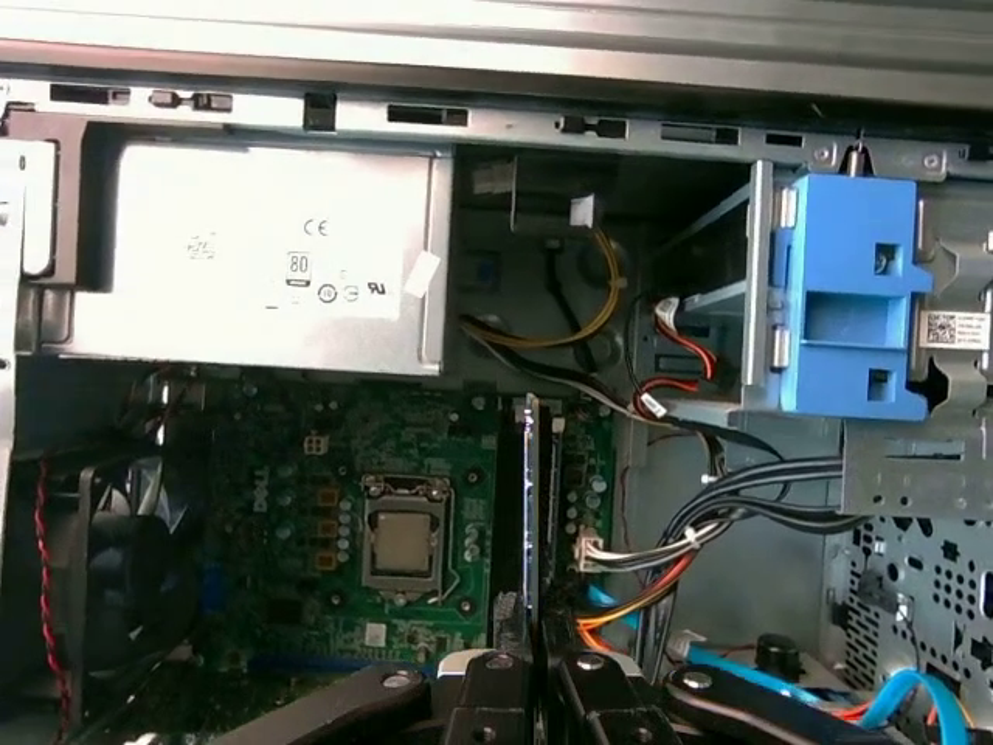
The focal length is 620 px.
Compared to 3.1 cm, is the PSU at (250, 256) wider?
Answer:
yes
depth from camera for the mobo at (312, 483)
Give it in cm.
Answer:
35.3 cm
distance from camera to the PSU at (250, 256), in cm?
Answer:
21.2 cm
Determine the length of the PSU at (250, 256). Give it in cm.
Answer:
11.5 cm
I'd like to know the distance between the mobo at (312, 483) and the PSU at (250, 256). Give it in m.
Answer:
0.175 m
